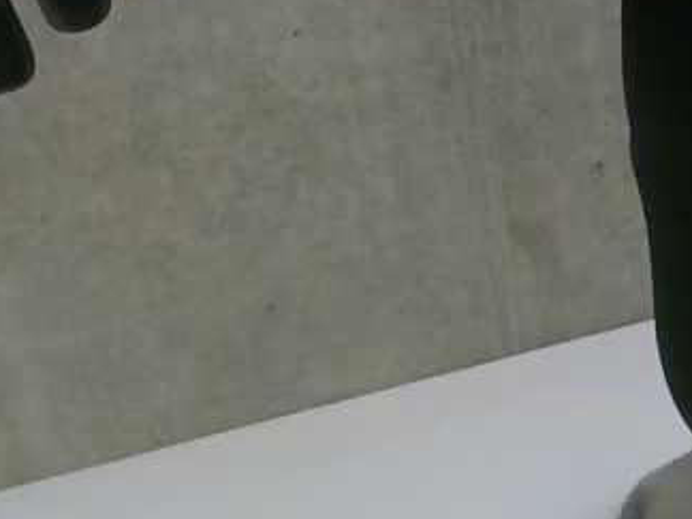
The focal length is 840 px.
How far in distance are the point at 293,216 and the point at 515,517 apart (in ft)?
0.99

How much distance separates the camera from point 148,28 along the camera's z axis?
656mm

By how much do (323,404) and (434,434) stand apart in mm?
121

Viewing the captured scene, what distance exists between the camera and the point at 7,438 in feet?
2.34

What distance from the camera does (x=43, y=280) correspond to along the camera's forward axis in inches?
27.10

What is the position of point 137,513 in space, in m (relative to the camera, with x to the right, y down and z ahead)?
(-0.162, 0.198, 0.644)

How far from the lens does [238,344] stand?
0.73 m

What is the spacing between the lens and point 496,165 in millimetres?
725

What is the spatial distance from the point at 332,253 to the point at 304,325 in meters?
0.07

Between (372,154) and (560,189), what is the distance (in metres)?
0.17

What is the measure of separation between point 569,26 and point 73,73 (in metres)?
0.41

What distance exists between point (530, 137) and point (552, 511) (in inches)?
12.68

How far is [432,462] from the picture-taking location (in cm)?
63.3

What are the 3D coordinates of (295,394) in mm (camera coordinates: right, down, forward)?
(-45, 120, 745)

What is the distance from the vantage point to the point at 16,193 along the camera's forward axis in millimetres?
669

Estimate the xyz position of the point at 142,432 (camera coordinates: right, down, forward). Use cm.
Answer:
(-18.0, 15.3, 73.1)

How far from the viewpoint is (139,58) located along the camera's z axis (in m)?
0.66

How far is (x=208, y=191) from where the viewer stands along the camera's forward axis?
0.69m
